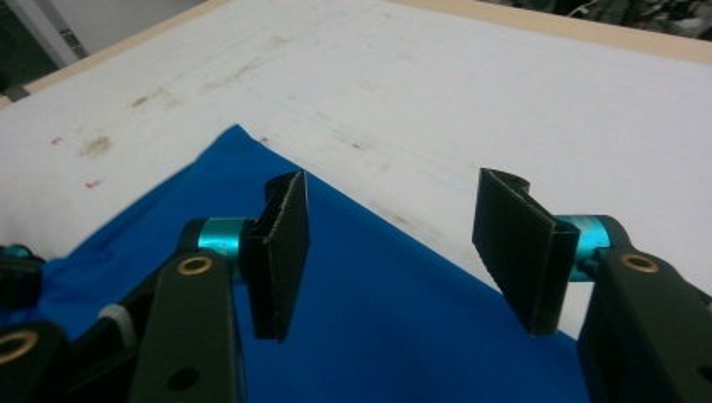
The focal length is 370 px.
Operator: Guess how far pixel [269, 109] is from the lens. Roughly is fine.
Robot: About 31 centimeters.
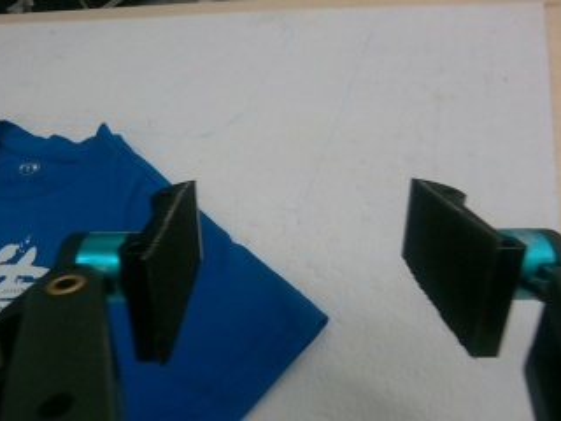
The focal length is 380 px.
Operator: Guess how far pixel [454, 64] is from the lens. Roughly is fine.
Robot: About 28 centimeters.
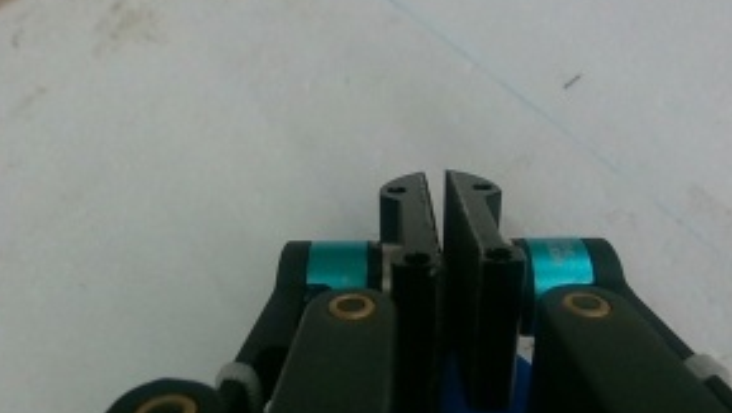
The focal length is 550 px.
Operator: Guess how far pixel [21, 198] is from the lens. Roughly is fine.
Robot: About 13 centimeters.
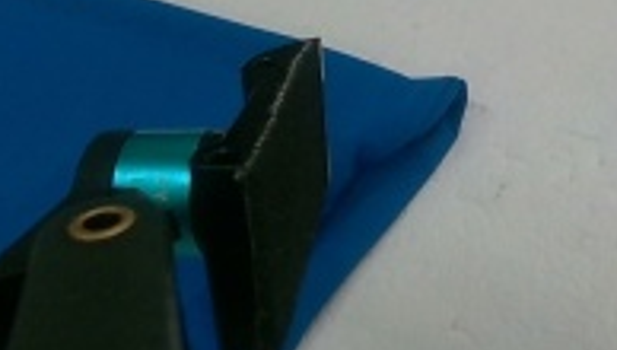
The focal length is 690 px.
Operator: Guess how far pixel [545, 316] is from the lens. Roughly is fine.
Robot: About 17 centimeters.
